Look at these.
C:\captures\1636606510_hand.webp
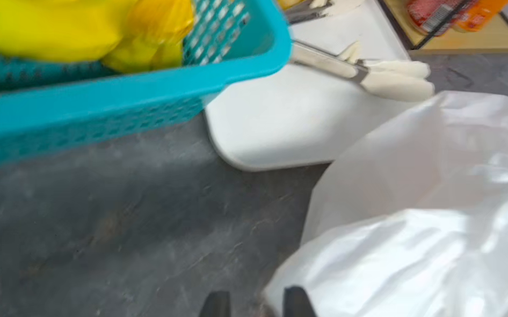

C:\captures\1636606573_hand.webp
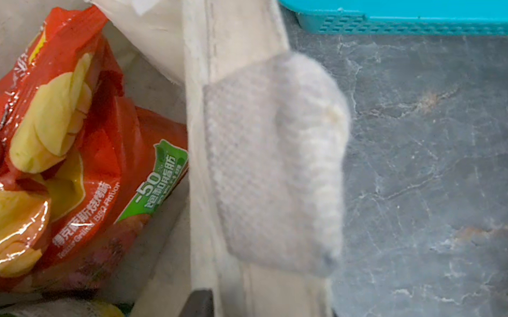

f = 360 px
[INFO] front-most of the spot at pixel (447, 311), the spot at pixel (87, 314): spot at pixel (87, 314)
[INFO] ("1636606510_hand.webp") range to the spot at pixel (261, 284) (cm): 26
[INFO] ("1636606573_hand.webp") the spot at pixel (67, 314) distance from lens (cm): 20
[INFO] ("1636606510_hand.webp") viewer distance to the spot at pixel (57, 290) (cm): 22
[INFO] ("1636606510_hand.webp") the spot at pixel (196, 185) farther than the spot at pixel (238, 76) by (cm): 8
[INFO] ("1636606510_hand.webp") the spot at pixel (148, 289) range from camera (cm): 24
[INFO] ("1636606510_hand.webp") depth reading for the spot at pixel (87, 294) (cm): 22
